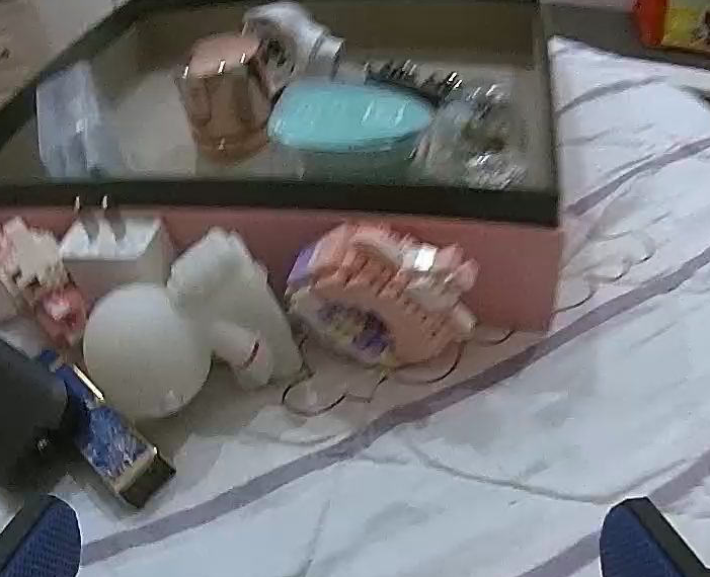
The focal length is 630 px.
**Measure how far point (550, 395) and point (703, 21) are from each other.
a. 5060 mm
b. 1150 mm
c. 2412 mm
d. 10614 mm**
b.

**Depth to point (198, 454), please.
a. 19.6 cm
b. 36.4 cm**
a.

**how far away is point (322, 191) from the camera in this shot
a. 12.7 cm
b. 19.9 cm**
b.

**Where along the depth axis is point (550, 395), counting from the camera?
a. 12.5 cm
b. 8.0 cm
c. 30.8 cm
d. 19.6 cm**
d.

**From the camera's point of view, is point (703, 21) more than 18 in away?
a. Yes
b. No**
a.

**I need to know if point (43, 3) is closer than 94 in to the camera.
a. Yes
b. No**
a.

